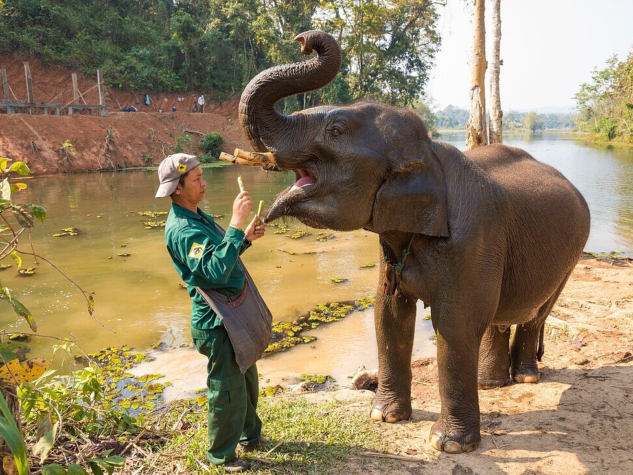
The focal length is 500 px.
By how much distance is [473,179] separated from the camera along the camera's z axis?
3.16 m

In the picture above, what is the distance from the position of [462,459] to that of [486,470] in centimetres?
16

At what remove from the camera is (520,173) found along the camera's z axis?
12.3ft

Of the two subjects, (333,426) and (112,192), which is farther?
(112,192)

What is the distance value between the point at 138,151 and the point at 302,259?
22.1m

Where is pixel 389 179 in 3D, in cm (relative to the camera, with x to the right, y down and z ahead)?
(41, -33, 283)

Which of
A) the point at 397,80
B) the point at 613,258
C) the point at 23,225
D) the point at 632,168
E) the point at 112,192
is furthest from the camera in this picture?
the point at 397,80

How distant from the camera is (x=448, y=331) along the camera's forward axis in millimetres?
3070

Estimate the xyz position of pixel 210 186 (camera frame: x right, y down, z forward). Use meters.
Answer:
(-4.28, -2.08, 20.36)

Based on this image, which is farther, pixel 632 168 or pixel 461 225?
pixel 632 168

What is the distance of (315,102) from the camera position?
119 feet

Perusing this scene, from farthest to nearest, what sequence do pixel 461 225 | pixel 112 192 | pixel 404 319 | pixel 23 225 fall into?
pixel 112 192
pixel 404 319
pixel 461 225
pixel 23 225

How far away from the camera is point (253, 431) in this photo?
3136 mm

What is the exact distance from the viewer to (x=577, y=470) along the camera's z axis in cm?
299

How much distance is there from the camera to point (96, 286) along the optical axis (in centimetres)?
811

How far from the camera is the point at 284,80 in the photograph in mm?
2611

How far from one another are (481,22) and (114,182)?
1753 cm

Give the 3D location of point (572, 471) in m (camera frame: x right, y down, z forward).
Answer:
(1.54, 1.41, 2.98)

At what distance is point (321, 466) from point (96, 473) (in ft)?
4.04

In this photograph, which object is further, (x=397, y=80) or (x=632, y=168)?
(x=397, y=80)

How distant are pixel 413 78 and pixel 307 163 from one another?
35267 millimetres

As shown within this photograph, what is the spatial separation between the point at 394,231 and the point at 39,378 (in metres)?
2.10

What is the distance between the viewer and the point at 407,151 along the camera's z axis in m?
2.82
